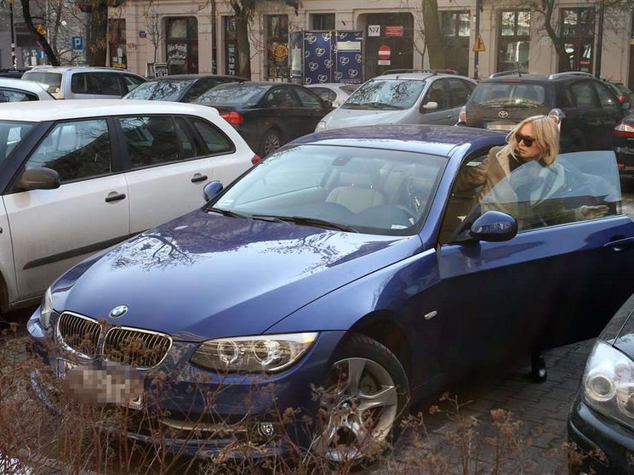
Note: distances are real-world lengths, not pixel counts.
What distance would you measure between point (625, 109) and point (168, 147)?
11.5 m

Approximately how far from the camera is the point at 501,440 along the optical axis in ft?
10.2

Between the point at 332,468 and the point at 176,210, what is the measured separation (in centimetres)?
443

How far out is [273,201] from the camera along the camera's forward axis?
5377 millimetres

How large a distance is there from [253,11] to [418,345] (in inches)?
1299

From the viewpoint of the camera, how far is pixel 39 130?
667 centimetres

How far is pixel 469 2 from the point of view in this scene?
127 feet

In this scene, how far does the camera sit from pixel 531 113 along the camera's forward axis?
1473 cm

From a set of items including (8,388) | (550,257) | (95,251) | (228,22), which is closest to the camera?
(8,388)

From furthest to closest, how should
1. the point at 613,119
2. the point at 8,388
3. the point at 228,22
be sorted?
the point at 228,22
the point at 613,119
the point at 8,388

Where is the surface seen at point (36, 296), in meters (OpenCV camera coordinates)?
(-1.94, 0.41, 6.47)

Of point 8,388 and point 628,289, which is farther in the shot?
point 628,289

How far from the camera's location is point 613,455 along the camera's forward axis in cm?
334

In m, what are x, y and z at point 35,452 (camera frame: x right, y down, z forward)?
(-0.96, 0.73, 3.19)

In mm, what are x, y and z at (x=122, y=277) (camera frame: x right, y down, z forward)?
(-915, 189, 4412)

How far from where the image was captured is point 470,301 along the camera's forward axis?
4.83 meters

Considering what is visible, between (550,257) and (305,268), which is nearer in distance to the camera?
(305,268)

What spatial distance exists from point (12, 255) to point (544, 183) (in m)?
3.47

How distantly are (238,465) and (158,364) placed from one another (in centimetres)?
59

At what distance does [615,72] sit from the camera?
118 feet

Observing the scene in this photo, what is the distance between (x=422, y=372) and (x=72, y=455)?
1985 mm

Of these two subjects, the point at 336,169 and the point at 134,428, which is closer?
the point at 134,428

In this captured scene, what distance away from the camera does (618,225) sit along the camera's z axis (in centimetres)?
570
